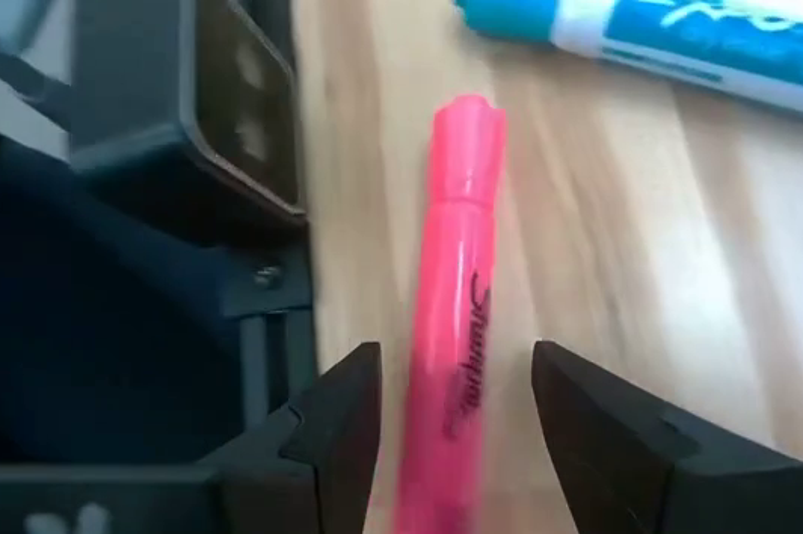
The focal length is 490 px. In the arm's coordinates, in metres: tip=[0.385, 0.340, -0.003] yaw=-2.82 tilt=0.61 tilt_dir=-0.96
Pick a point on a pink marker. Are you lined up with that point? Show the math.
Pink marker: at (453, 316)
Spot straight below the gripper: (459, 358)
Error right in the image ~ 0.000 m
Error up in the image ~ 0.009 m
Image right, in the arm's axes = (cos(yaw), sin(yaw)) = (cos(-2.82), sin(-2.82)) = (-0.949, -0.316)
Image up, in the arm's axes = (-sin(yaw), cos(yaw)) = (0.316, -0.949)
Move = error right * image right + error up * image up = 0.000 * (-0.949, -0.316) + 0.009 * (0.316, -0.949) = (0.003, -0.009) m
New position = tip + move = (0.385, 0.340) + (0.003, -0.009) = (0.388, 0.331) m
Distance to move = sqrt(0.003**2 + (-0.009)**2) = 0.009 m
Lined up (within 0.02 m)? 0.009 < 0.02, so yes
